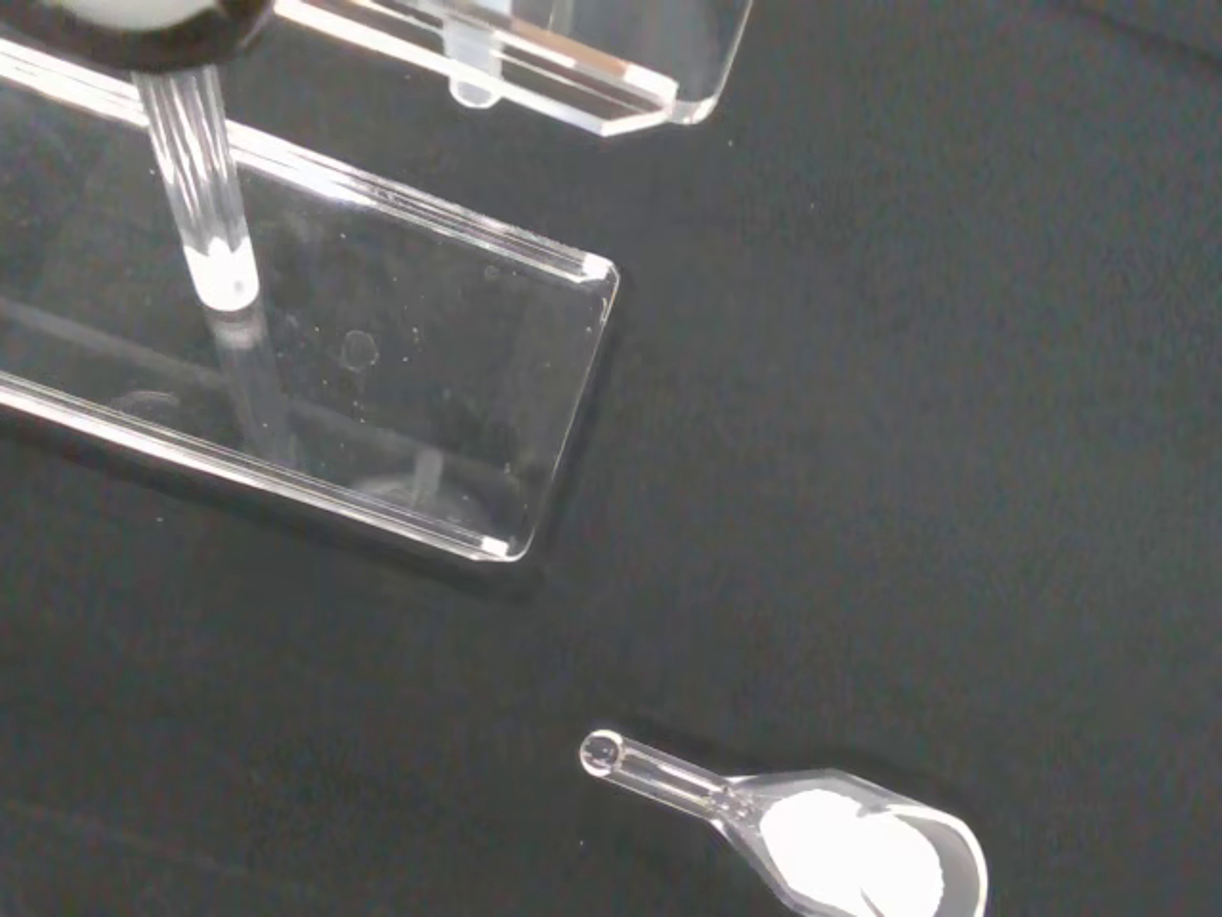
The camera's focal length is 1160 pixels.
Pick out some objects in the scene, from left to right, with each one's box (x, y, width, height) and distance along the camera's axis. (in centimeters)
- clear plastic tray: [0, 40, 617, 522]; 32.5 cm
- clear plastic tray: [277, 0, 475, 136]; 14.7 cm
- clear plastic scoop: [580, 732, 407, 185]; 29.5 cm

